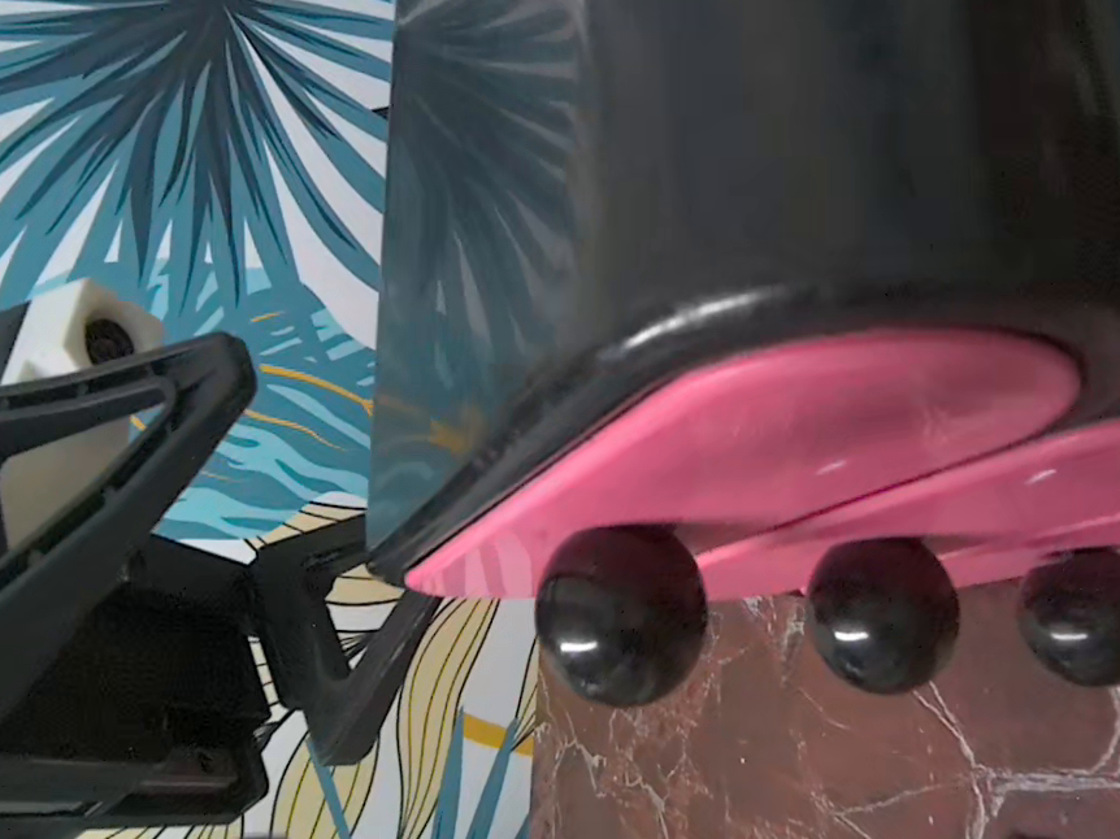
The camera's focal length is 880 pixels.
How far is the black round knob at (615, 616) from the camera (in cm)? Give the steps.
Physical size ≈ 2.8 cm
Edges: (535, 616), (706, 616)
Apparent size = 706 - 535 = 171 px
Distance from the camera = focal length × physical size / apparent size = 880 × 2.8 / 171 = 14.4 cm
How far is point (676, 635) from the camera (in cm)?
14.4
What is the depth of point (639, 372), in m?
0.09
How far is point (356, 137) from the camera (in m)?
0.69
